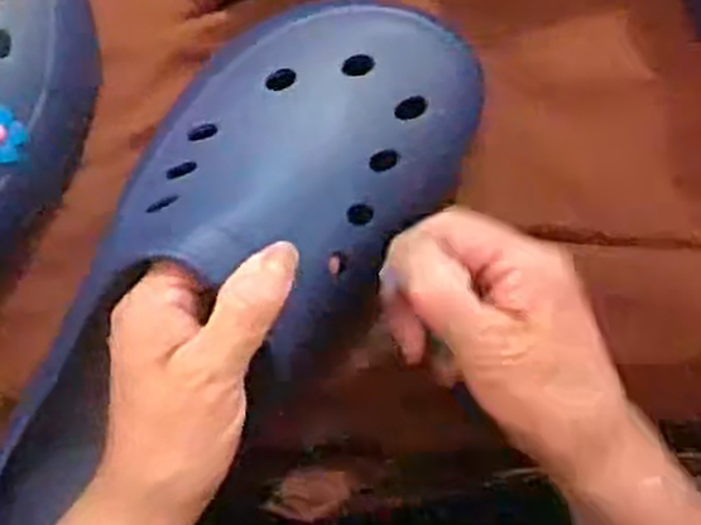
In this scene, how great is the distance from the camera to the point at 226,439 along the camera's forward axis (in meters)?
0.358

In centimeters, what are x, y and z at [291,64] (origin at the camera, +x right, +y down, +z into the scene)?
(-2.6, -8.4, 42.1)

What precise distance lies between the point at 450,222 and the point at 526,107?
0.492 ft

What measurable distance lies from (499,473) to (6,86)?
0.284 meters

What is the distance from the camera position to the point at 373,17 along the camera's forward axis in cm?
43.1

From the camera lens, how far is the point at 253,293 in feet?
1.185

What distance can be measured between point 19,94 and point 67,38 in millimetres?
43

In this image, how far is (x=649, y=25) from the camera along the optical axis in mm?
500

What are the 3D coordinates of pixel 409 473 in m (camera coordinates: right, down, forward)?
(0.026, 0.098, 0.475)

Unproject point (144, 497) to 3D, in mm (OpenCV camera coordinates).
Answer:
(-73, 82, 347)

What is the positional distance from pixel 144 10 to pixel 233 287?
193mm

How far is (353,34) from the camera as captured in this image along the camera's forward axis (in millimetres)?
427

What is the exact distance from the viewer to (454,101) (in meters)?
0.432

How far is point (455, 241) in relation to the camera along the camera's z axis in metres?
0.396

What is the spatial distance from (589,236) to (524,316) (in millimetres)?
161

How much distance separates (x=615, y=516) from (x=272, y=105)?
209mm

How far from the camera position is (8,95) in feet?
1.382

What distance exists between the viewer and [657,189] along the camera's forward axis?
0.515 meters
